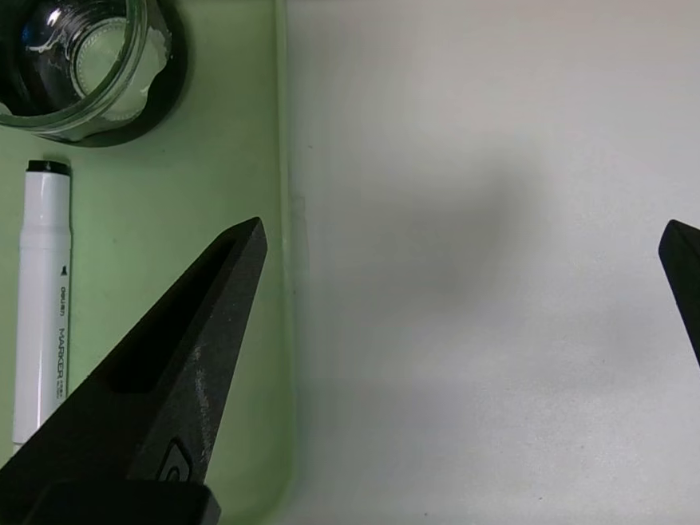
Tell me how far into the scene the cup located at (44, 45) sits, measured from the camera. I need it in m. 0.222m.
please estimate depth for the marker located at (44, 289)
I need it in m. 0.227m.
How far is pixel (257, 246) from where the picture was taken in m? 0.126m.
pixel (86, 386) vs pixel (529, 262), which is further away Pixel (529, 262).
